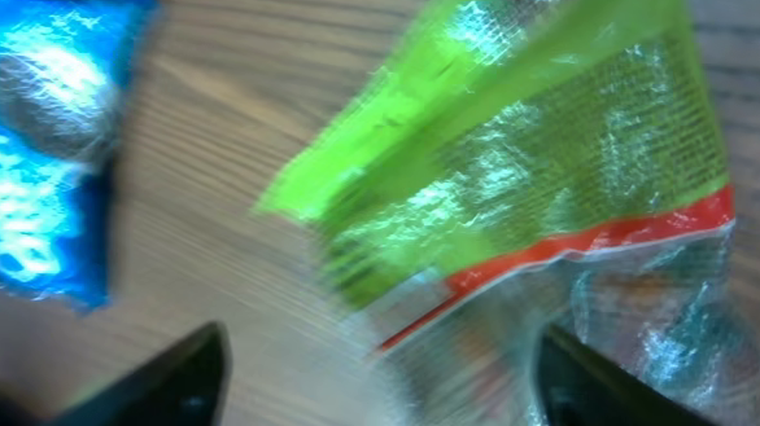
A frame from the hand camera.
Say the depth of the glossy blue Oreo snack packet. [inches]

5.9 inches.

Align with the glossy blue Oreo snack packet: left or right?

Left.

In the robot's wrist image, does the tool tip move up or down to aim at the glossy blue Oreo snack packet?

Up.

